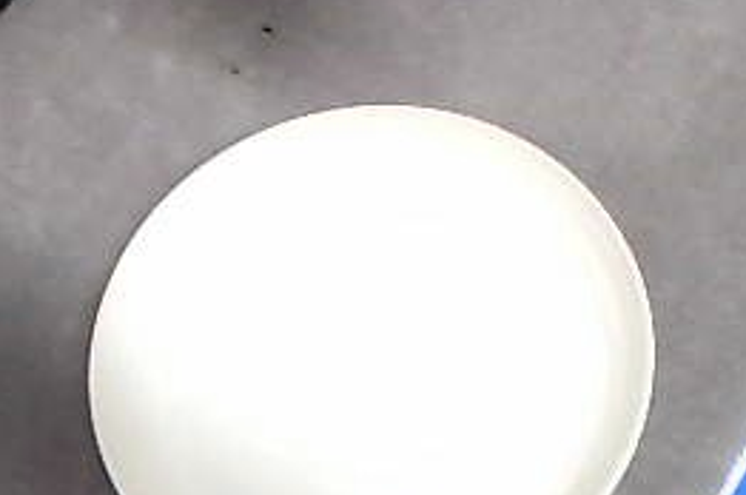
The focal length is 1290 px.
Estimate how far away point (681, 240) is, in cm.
48.7
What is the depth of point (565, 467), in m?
0.444
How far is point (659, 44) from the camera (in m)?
0.525
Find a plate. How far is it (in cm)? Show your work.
Pixel: (374, 317)
Opposite edges: (88, 368), (654, 339)
Span in pixels = √((654 − 88)² + (368 − 339)²) = 567 px
Physical span ≈ 20.4 cm
Depth = focal length × physical span / span in pixels = 1290 × 20.4 / 567 = 46.4 cm
